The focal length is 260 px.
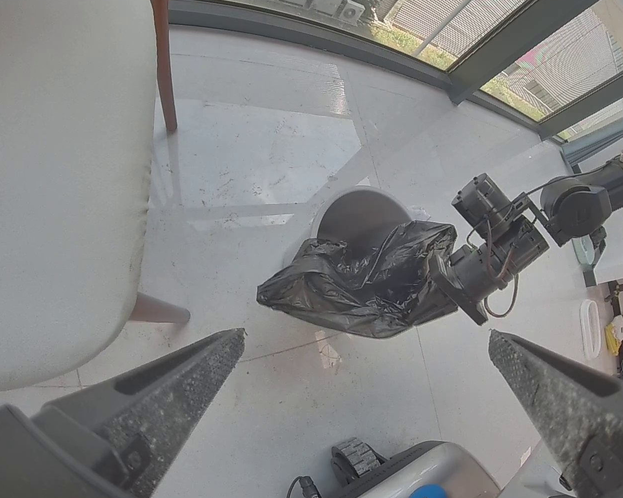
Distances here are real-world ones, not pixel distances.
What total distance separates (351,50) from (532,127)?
2.035 meters

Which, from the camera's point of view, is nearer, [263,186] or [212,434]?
[212,434]

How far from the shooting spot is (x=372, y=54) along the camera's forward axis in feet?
2.717

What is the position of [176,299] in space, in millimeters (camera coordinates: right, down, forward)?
(-265, 103, 493)

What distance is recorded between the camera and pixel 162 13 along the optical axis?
249 millimetres

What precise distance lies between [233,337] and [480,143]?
4.916 ft

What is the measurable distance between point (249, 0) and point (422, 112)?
807 millimetres

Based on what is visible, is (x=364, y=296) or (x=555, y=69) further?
(x=555, y=69)

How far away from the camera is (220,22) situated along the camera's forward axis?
24.25 inches

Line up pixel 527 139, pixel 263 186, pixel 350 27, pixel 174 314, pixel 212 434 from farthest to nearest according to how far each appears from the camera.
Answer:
pixel 527 139 > pixel 350 27 > pixel 263 186 > pixel 212 434 > pixel 174 314

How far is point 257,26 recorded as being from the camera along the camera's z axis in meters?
0.652

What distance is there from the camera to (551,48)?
2.650 feet

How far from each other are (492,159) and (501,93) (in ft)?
2.114

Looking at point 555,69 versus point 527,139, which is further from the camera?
point 527,139

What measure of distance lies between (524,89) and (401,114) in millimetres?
1282

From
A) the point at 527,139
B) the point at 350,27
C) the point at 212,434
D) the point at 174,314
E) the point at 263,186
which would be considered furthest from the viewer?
the point at 527,139

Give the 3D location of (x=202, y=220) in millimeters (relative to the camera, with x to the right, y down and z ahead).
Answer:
(-232, -55, 540)

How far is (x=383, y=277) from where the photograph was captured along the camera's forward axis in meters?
0.406

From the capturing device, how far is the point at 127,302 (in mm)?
126

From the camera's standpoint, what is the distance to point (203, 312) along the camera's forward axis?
50.8 cm

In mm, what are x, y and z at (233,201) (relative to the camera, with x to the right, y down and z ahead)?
(-177, -103, 574)

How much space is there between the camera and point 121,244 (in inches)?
4.85

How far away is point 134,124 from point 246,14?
2.733 feet
